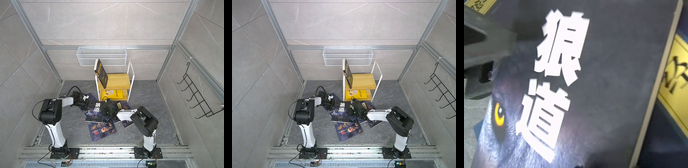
Q1. How far is the surface at (x=614, y=161) from the surface at (x=635, y=28)? Round it. Tell me briefly.
A1. About 7 centimeters.

Q2. How far off is the surface at (x=654, y=156) from the surface at (x=630, y=56)? Round it. Tell me briefly.
A2. About 5 centimeters.

Q3. Depth estimate for the surface at (x=625, y=49), please. Round it. Tell me briefly.
A3. About 9 centimeters from the camera.

Q4. Could you estimate how far the surface at (x=654, y=156) is from the camera? Round it. Tell me briefly.
A4. About 9 centimeters.

Q5. how far away is the surface at (x=625, y=49) from the surface at (x=638, y=123)
Round it. Tell me briefly.
A5. Best guess: 4 centimeters.

Q6. Need depth of the surface at (x=630, y=56) from the camera. Round it. Tell me briefly.
A6. Estimated at 9 centimeters.

